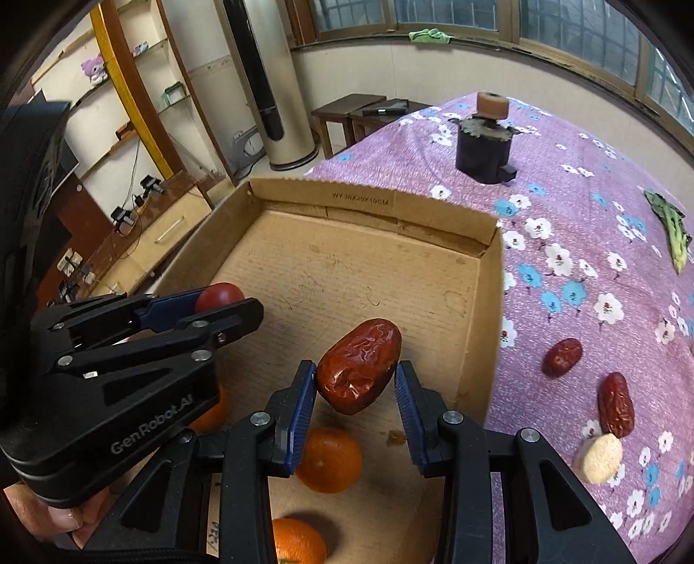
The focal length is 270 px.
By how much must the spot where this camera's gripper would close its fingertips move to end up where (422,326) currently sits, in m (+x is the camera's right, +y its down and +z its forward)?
(0.040, -0.020, 0.028)

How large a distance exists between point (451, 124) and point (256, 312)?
354 mm

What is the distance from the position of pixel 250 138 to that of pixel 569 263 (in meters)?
2.13

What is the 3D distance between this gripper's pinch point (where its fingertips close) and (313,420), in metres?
0.04

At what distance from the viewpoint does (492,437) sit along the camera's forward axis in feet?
0.23

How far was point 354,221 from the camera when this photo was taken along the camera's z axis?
202mm

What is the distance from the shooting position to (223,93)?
1.25 m

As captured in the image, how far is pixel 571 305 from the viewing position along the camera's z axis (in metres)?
0.15

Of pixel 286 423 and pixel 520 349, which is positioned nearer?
pixel 286 423

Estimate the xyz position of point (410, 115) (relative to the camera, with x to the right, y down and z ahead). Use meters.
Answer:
(0.082, -0.263, 0.312)

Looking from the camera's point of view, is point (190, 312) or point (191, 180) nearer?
point (190, 312)

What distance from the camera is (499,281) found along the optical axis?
134mm

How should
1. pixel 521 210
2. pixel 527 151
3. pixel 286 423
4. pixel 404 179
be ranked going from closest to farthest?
pixel 286 423, pixel 521 210, pixel 404 179, pixel 527 151

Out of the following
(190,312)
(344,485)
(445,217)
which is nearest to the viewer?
(344,485)

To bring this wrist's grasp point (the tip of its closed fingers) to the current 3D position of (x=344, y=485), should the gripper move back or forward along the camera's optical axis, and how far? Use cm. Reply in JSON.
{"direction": "back", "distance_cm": 2.9}

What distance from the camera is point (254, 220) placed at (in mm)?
220

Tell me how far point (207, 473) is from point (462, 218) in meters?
0.19

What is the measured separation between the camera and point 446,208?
0.16 meters

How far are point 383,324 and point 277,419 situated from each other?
68 millimetres

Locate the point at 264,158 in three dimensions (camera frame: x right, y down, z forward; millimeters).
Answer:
(-736, -1152, 1891)

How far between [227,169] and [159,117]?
2.198 ft

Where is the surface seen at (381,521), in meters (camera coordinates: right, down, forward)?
(0.014, 0.115, 0.102)

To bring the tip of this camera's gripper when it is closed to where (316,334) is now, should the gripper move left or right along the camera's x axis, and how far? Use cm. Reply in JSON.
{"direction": "left", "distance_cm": 2.4}

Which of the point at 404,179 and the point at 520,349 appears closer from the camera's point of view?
the point at 520,349

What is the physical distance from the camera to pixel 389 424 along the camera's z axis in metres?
0.13

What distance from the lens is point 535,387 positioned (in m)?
0.13

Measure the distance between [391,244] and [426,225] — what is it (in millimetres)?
30
